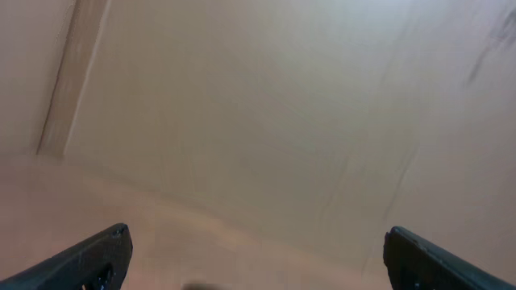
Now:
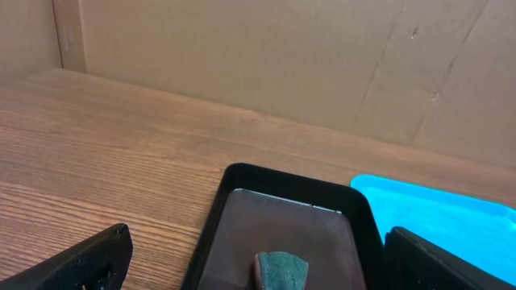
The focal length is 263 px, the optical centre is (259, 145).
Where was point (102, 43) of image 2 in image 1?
[86, 141]
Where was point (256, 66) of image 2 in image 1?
[225, 181]
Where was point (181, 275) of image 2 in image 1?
out of view
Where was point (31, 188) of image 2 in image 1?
out of view
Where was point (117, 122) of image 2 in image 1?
[79, 222]
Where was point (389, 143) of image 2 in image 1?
[341, 267]
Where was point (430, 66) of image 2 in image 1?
[372, 201]
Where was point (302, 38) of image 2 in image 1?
[268, 164]
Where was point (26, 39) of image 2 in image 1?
[12, 128]
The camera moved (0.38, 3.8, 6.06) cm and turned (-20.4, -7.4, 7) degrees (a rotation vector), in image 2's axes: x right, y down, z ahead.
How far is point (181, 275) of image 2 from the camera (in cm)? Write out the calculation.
Match in image 1: out of view, so can't triangulate
Estimated depth ≈ 24.8 cm
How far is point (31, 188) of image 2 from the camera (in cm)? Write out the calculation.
Match in image 1: out of view, so can't triangulate
Estimated depth ≈ 30.3 cm
